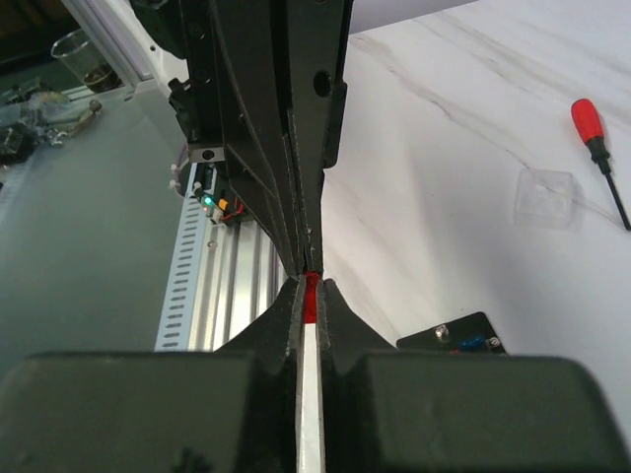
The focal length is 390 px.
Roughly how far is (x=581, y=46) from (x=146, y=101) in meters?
0.712

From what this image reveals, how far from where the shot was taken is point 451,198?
430 millimetres

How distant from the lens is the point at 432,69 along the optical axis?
0.565 m

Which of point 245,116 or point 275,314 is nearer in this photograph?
point 275,314

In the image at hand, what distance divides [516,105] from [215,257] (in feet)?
1.373

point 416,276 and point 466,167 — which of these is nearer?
point 416,276

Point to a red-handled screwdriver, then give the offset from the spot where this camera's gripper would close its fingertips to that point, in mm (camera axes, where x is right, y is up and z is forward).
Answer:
[595, 138], offset (300, 125, 258)

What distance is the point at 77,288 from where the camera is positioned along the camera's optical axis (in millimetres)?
505

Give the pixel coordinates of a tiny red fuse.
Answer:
[312,294]

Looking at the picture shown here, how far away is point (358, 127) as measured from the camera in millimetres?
537

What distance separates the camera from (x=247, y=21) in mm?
136

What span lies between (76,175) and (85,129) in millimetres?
133

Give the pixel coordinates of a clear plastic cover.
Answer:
(545, 197)

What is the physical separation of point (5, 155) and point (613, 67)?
3.196 feet

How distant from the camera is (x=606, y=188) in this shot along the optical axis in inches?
15.28

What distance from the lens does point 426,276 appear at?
387mm

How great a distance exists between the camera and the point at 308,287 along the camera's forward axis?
131 millimetres

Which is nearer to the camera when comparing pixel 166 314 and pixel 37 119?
pixel 166 314

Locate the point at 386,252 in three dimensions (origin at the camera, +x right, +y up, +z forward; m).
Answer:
(0.073, -0.015, 0.414)

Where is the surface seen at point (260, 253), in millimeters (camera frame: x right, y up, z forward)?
(-68, -17, 458)
